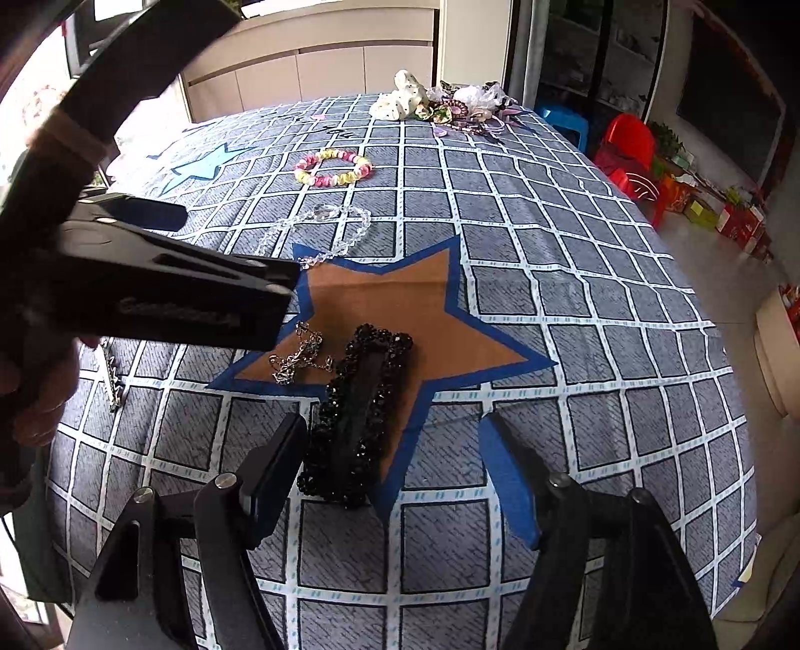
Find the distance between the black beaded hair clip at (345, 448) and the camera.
11.6cm

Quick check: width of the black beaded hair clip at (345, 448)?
2.8cm

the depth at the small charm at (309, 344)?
14.4cm

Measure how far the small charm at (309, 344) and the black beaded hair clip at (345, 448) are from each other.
5.4cm

